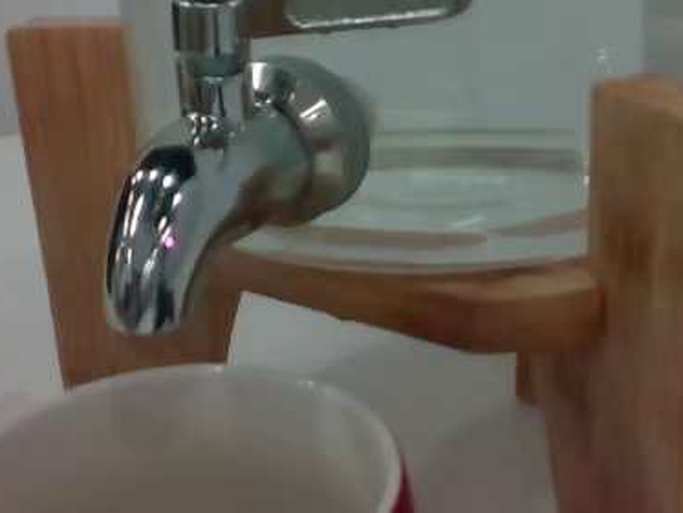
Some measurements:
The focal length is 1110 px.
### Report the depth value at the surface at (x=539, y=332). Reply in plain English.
Along the camera's viewing axis, the surface at (x=539, y=332) is 22.1 centimetres out.

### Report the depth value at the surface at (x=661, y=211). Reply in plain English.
Along the camera's viewing axis, the surface at (x=661, y=211) is 19.9 centimetres out.

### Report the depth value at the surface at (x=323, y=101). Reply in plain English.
Along the camera's viewing axis, the surface at (x=323, y=101) is 21.3 centimetres out.

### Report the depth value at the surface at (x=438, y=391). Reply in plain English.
Along the camera's viewing axis, the surface at (x=438, y=391) is 40.0 centimetres out.

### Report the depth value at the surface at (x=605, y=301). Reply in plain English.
Along the camera's viewing axis, the surface at (x=605, y=301) is 22.1 centimetres out.

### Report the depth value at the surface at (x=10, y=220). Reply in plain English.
Along the camera's viewing axis, the surface at (x=10, y=220) is 58.7 centimetres out.

